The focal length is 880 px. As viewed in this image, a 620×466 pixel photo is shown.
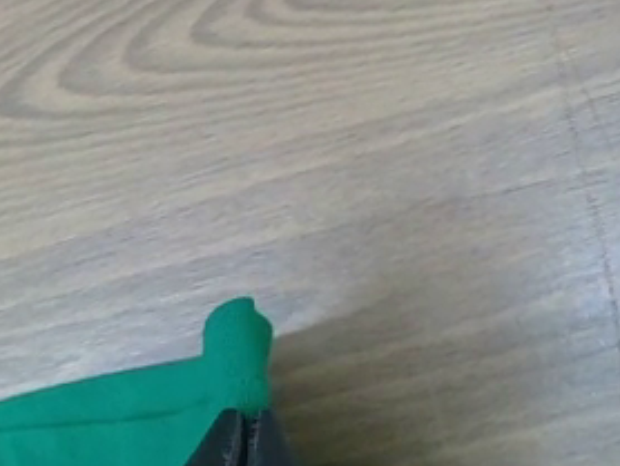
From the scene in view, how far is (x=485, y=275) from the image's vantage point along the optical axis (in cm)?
21.8

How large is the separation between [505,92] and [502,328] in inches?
2.29

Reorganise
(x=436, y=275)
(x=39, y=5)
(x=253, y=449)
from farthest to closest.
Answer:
1. (x=39, y=5)
2. (x=436, y=275)
3. (x=253, y=449)

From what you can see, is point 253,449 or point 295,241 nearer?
point 253,449

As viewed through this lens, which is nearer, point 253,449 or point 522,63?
point 253,449

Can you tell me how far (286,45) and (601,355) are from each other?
11.1 cm

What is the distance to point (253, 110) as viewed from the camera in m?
0.233

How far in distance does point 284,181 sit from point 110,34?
0.211 feet

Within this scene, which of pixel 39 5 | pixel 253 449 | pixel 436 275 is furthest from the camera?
pixel 39 5

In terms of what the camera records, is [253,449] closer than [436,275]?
Yes

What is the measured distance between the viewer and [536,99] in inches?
8.66

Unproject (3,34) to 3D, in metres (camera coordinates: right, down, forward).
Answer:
(-0.087, -0.056, 0.250)

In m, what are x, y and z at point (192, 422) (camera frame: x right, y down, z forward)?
(-0.031, 0.051, 0.229)

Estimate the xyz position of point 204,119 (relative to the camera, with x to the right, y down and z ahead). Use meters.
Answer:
(-0.028, -0.030, 0.236)

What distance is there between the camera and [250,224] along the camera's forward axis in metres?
0.231

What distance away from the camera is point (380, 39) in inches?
9.01

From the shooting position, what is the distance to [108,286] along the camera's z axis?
0.777 feet

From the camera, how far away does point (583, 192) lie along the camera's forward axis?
0.216 m

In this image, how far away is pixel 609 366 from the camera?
21.0cm

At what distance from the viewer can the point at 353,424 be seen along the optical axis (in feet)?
0.723

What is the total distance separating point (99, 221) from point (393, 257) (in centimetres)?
8.1

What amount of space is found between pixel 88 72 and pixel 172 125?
29mm
